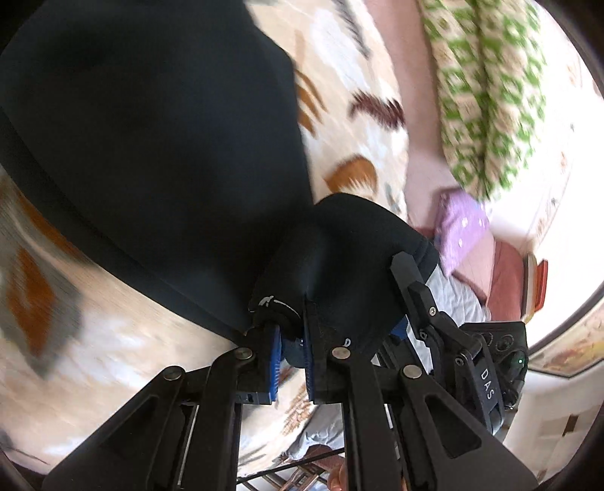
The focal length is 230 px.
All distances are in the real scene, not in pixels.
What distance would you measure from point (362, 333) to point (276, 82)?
176 millimetres

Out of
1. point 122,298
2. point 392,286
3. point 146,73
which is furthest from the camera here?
point 392,286

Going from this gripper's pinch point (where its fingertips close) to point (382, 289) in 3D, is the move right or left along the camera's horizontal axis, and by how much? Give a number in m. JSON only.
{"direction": "right", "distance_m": 0.060}

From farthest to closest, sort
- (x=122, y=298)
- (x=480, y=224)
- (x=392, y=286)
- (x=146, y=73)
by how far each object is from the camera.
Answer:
1. (x=480, y=224)
2. (x=392, y=286)
3. (x=122, y=298)
4. (x=146, y=73)

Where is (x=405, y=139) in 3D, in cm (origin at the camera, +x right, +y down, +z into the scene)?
(22.7, -21.3, 38.1)

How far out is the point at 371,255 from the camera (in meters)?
0.141

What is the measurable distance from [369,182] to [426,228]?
0.354m

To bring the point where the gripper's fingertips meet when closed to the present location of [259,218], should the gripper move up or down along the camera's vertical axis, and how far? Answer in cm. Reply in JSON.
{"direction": "up", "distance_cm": 5.4}

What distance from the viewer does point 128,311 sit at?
0.102 metres

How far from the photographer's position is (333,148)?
0.216m

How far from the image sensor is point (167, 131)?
8.8cm

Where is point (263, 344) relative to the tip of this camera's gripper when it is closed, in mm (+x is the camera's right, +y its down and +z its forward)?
(-11, 5, -41)

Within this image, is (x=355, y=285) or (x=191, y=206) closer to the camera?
(x=191, y=206)

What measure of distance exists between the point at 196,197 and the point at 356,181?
0.216 metres

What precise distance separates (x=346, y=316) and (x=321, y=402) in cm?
7.9

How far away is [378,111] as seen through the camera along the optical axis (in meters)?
0.286

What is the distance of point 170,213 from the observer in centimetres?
10.2

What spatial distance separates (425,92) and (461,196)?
0.254 metres

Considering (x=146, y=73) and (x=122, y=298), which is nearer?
(x=146, y=73)

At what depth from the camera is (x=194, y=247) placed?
11.8 cm

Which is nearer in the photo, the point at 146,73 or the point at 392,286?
the point at 146,73

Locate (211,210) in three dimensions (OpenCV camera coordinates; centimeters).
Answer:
(-4.3, -2.0, 12.0)

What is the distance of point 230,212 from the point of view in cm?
12.9

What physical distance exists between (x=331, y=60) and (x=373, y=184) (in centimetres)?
19.0

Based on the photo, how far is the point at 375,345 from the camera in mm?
146

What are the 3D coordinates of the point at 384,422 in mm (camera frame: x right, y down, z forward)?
(25, 46, 44)

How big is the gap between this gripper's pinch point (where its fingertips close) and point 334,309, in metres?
0.028
